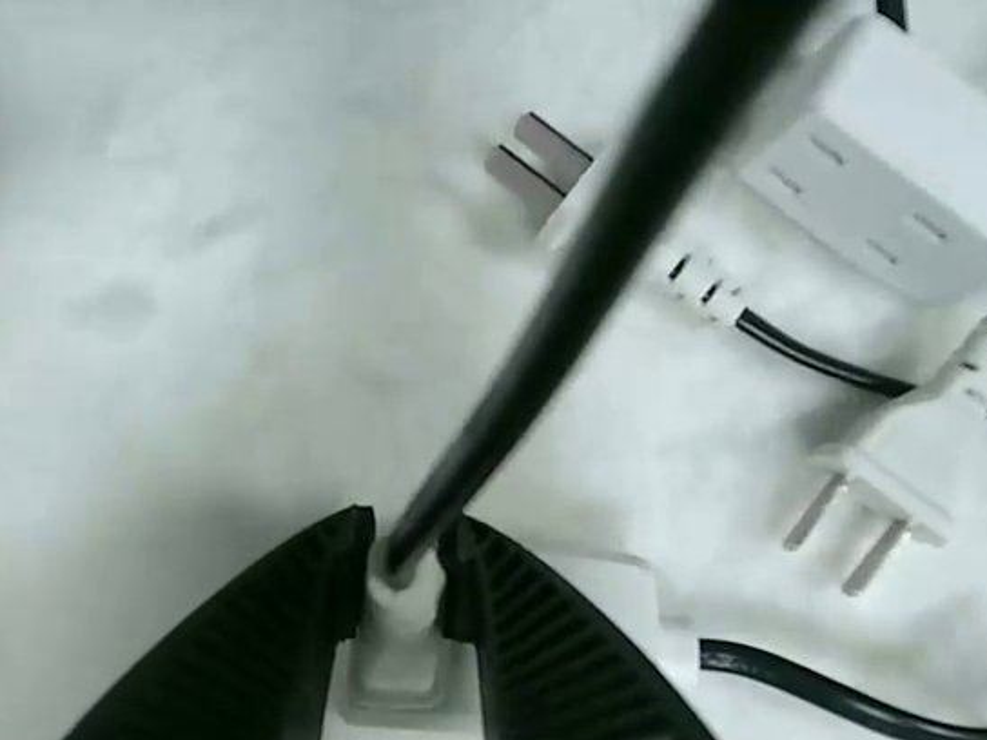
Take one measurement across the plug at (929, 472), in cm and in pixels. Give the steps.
True size ≈ 2.0 cm
Endpoints: (879, 409), (957, 507)
Size in the image = √((957 - 879)² + (507 - 409)²) = 125 px
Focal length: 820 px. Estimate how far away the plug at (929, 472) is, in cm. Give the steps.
Distance = focal length × true size / size in the image = 820 × 2.0 / 125 = 13.1 cm
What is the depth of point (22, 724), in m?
0.140
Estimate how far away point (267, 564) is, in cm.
11.9
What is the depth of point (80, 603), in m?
0.144
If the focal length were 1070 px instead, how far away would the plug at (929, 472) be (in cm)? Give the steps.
Distance = focal length × true size / size in the image = 1070 × 2.0 / 125 = 17.1 cm
